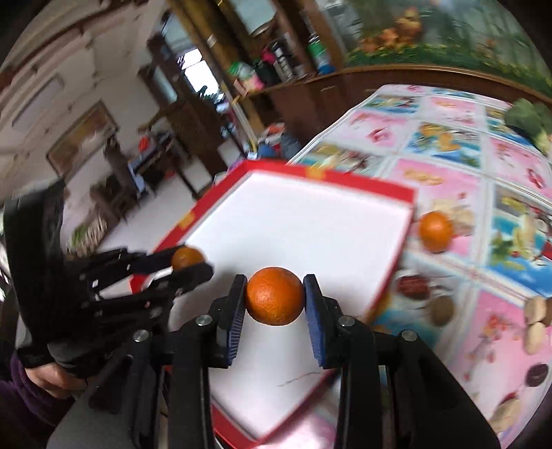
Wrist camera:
Checking: how far is point (154,107) from my camera right now? No need to be exact.
=> 354 centimetres
Kindly provide the distance between point (154,107) and point (173,57). No need to be exact.
=> 151 centimetres
Say the depth of point (262,371). No need to be exact.
=> 14 centimetres
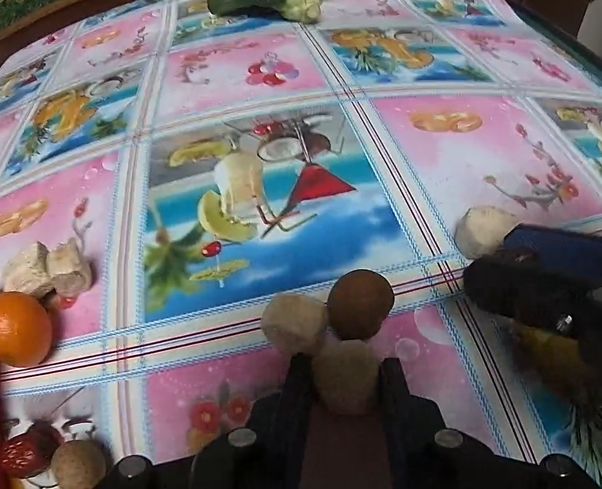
Checking: how far is point (393,13) from my camera right now? No need to be exact.
=> 33 centimetres
Kindly provide the distance between point (193,189) and point (270,416). No need to be exact.
=> 12 centimetres
Say the depth of point (453,327). No need to be exact.
=> 13 centimetres
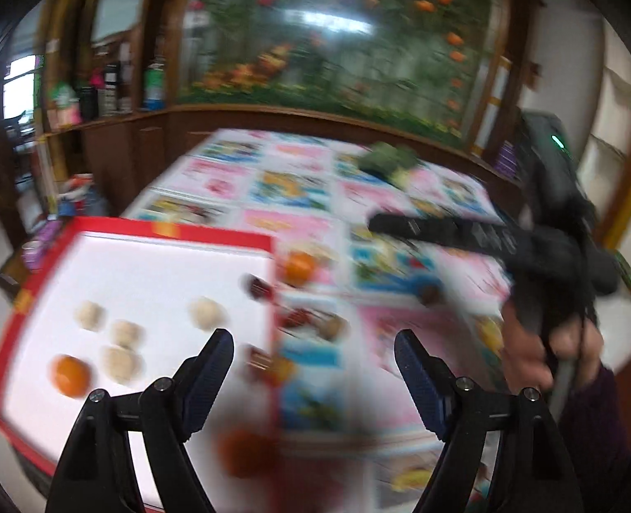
Checking: how far is point (269,182) from my camera right now? No need to be exact.
=> 39 centimetres
Kindly provide the distance between point (349,257) and point (328,131). No need to be exact.
=> 103 centimetres
Say the depth of point (474,339). No need to be exact.
=> 22 centimetres
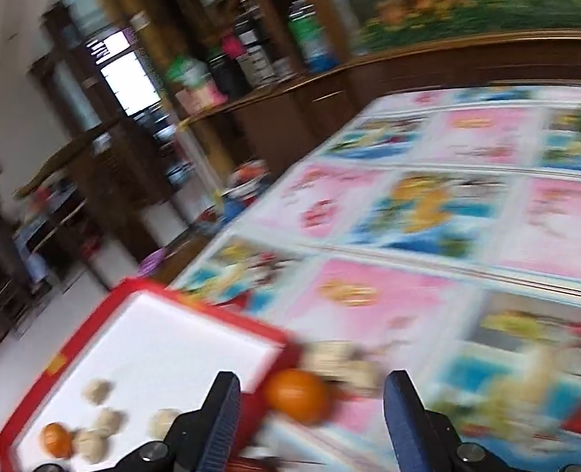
Checking: how far is point (242,19) from my camera right now? No need to be exact.
=> 166 centimetres
Kindly provide the distance between point (242,19) and point (378,13). No need to be exact.
=> 77 centimetres
Say the depth of point (473,92). No need to be exact.
=> 47 centimetres
